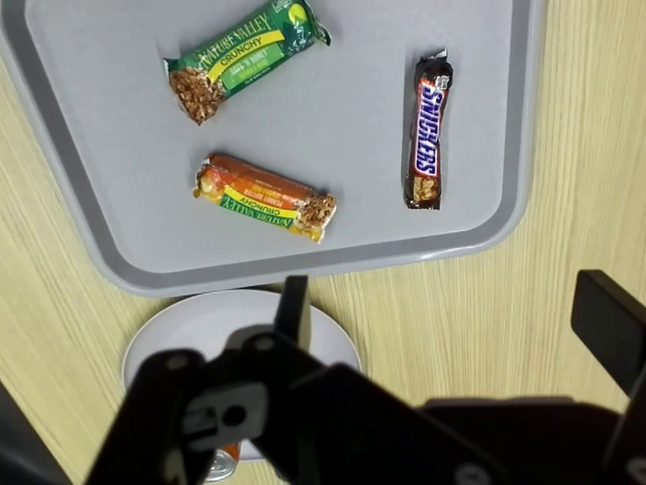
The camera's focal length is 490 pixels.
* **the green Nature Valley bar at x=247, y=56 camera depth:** 37.3 cm.
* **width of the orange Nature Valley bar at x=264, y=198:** 4.3 cm.
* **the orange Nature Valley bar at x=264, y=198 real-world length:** 12.2 cm.
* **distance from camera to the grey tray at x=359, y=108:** 42.6 cm.
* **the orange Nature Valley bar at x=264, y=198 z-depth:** 42.8 cm.
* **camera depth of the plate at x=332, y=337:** 54.4 cm.
